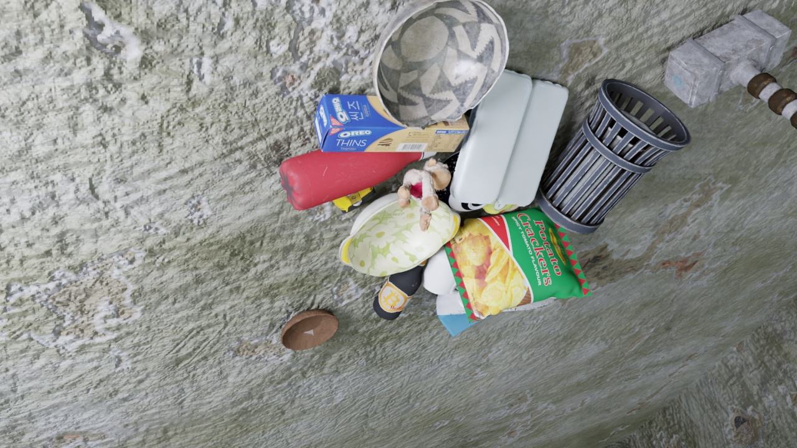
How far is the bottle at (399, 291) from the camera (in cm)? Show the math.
Edges: (424, 261), (384, 319)
Real size across the view ≈ 13.6 cm
Size in the image = sqrt((424 - 384)^2 + (319 - 261)^2) = 70 px
Focal length ≈ 570 px
Distance = focal length * real size / size in the image = 570 * 13.6 / 70 = 110.7 cm
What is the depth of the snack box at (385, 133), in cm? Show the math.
Edges: (314, 124), (468, 125)
Real size across the view ≈ 21.1 cm
Size in the image = sqrt((468 - 314)^2 + (125 - 124)^2) = 154 px
Distance = focal length * real size / size in the image = 570 * 21.1 / 154 = 78.1 cm
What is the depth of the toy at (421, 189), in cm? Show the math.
Edges: (448, 166), (419, 225)
Real size across the view ≈ 9.9 cm
Size in the image = sqrt((448 - 419)^2 + (225 - 166)^2) = 66 px
Distance = focal length * real size / size in the image = 570 * 9.9 / 66 = 85.5 cm
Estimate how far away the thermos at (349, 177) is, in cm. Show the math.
Edges: (287, 200), (423, 154)
Real size across the view ≈ 20.6 cm
Size in the image = sqrt((423 - 287)^2 + (200 - 154)^2) = 144 px
Distance = focal length * real size / size in the image = 570 * 20.6 / 144 = 81.5 cm
